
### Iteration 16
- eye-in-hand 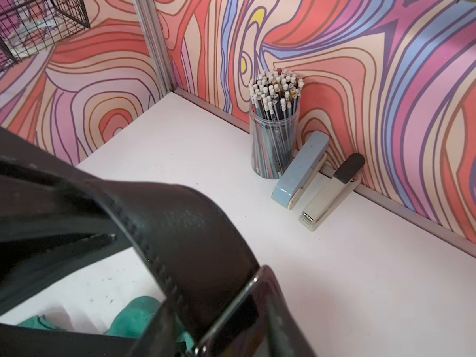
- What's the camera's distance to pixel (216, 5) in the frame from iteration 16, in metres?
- Approximately 0.494 m.

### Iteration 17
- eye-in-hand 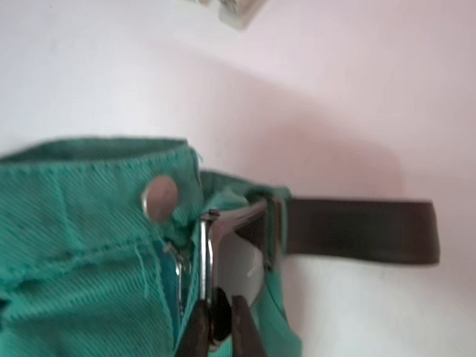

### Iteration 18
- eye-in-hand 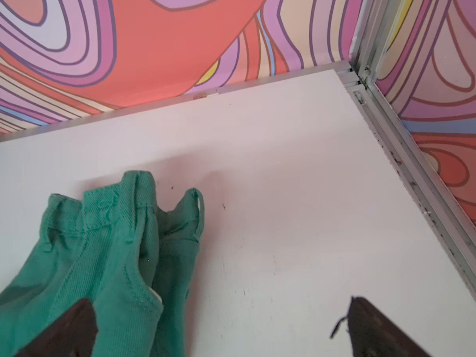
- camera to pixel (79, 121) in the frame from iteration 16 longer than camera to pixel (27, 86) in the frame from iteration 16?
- yes
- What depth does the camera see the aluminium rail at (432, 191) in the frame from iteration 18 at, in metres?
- Approximately 0.336 m.
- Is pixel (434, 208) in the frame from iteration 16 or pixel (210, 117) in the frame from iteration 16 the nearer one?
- Pixel (434, 208) in the frame from iteration 16 is closest.
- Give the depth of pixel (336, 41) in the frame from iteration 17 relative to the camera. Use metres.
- Maybe 0.254 m.
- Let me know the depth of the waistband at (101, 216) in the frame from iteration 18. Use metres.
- The depth is 0.247 m.
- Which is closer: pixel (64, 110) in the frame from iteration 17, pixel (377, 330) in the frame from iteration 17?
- That would be pixel (377, 330) in the frame from iteration 17.
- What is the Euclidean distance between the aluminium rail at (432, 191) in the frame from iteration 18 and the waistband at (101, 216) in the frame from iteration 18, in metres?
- Somewhere around 0.376 m.
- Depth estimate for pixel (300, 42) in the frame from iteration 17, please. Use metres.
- Roughly 0.256 m.
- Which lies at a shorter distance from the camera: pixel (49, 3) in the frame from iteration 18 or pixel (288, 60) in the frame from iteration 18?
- The closer one is pixel (49, 3) in the frame from iteration 18.
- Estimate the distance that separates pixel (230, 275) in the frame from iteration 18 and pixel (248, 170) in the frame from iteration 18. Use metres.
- I get 0.121 m.
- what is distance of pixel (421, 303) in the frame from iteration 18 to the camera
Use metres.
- Approximately 0.255 m.
